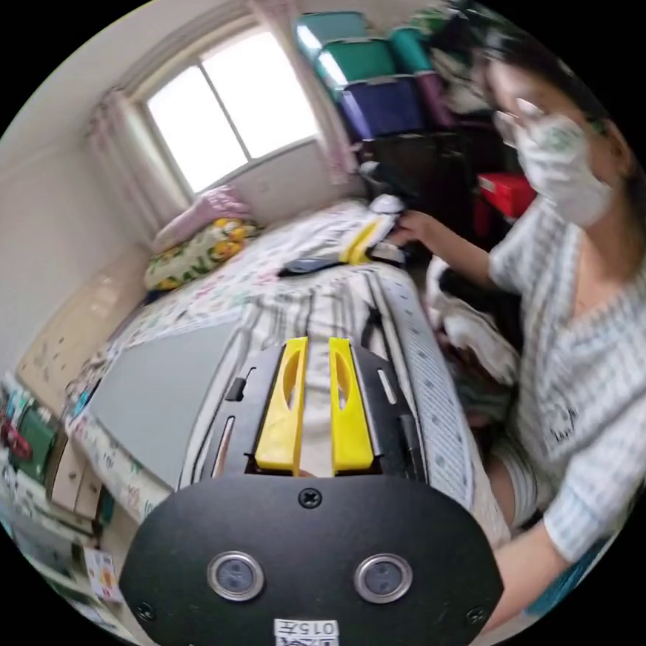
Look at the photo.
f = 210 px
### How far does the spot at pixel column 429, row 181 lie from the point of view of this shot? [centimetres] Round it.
126

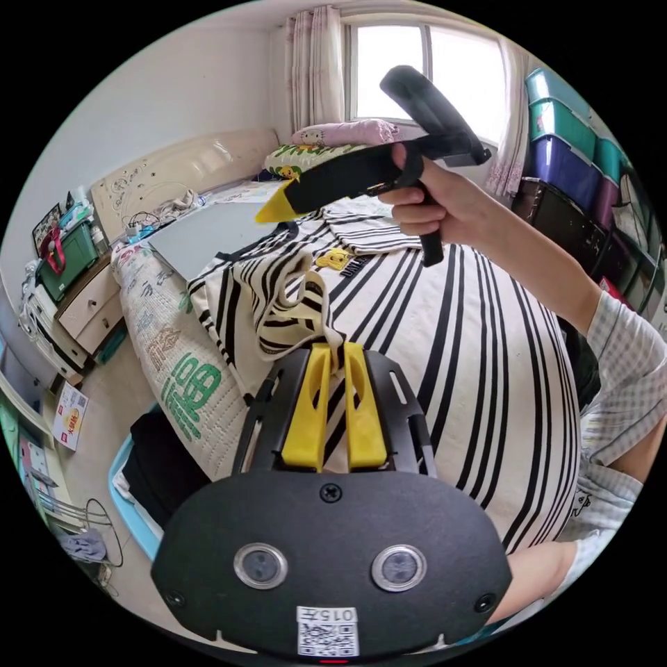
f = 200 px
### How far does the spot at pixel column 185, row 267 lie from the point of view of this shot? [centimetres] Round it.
51

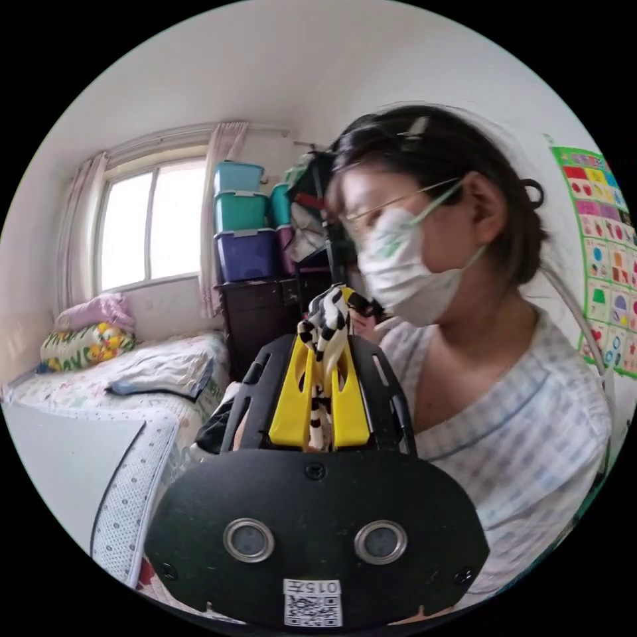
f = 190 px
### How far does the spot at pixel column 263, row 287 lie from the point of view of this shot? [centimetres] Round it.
193

